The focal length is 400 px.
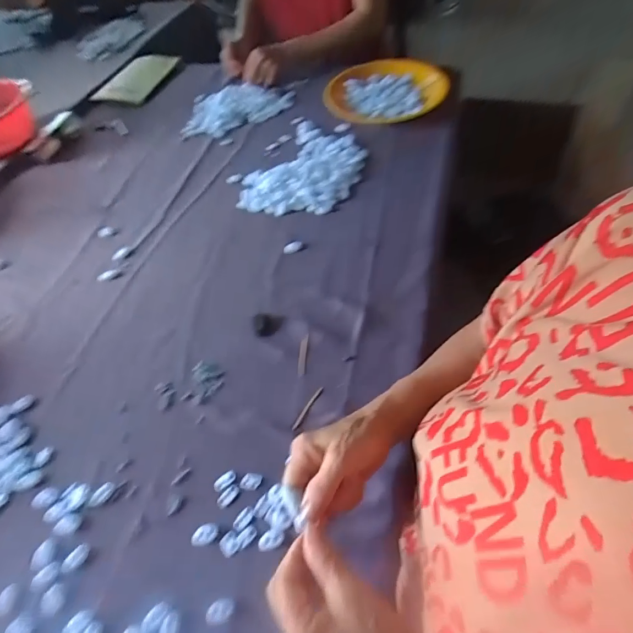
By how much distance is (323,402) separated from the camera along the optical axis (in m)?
0.485

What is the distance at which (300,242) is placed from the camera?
0.629m

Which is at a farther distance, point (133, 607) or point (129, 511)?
point (129, 511)

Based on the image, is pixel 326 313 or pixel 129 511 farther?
pixel 326 313

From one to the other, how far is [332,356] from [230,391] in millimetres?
135

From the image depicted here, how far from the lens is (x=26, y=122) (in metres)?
0.847

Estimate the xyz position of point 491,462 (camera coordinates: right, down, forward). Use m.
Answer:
(0.106, 0.088, 0.241)

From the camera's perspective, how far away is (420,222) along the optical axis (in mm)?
1002

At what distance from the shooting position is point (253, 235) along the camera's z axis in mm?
665

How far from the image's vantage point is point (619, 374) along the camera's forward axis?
0.631ft

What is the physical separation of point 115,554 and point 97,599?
0.126 ft

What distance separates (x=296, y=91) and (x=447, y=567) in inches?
35.91

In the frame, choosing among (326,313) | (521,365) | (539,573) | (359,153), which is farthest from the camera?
(359,153)

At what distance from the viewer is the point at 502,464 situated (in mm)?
232

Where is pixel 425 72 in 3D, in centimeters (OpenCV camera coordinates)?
(22.6, -50.7, 82.9)

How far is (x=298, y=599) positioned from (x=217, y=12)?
2228mm

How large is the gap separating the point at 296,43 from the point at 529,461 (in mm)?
940

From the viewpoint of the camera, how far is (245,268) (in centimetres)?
63.4

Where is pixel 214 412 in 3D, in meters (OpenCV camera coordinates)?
(-0.123, 0.115, 0.483)

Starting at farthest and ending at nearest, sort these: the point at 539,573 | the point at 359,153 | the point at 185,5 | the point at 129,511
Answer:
the point at 185,5
the point at 359,153
the point at 129,511
the point at 539,573

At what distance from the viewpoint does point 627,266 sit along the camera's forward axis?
210mm

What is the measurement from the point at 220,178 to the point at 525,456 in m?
0.692

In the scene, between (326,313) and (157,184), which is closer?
(326,313)
